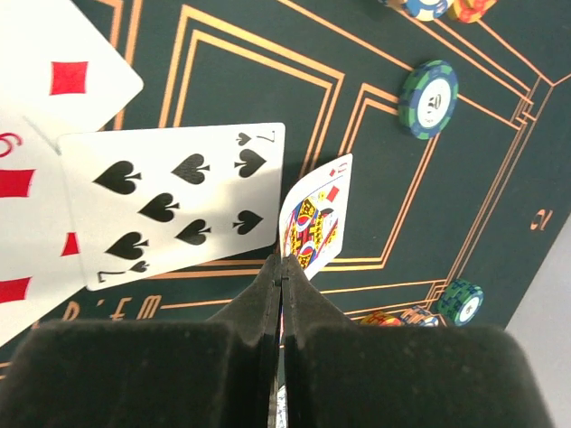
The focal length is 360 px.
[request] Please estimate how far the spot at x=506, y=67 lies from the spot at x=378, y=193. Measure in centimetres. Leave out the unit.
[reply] 12.7
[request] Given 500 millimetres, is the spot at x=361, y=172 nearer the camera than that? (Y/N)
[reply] Y
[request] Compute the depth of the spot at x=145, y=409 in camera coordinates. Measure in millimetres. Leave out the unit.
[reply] 30
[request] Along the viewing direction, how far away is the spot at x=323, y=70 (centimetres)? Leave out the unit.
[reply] 15.9
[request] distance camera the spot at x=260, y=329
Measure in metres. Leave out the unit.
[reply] 0.075
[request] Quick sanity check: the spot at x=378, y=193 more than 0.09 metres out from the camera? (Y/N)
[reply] Y
